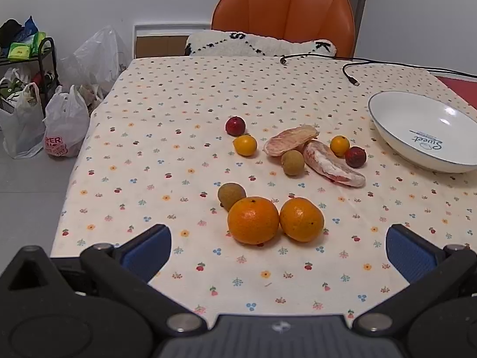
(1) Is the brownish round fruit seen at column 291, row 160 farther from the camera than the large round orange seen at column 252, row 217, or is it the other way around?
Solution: The brownish round fruit
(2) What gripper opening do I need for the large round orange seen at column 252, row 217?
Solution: 0.043m
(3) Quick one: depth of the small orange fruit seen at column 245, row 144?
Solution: 0.378m
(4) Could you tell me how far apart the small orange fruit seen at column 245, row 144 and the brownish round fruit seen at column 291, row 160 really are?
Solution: 0.060m
